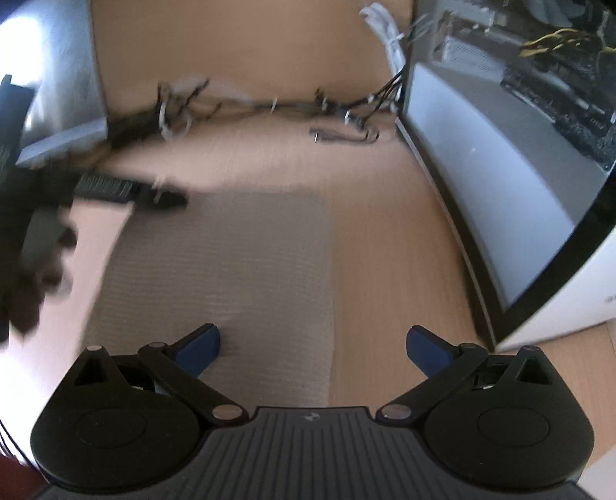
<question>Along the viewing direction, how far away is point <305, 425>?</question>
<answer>It's about 2.1 in away.</answer>
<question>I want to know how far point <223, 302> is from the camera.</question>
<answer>The camera is 6.1 in from point <223, 302>.</answer>
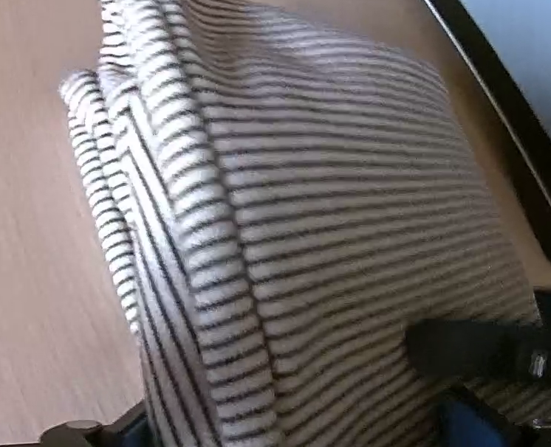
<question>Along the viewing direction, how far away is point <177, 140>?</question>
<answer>It's about 5.2 in away.</answer>
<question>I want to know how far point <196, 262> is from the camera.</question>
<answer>The camera is 4.9 in from point <196, 262>.</answer>
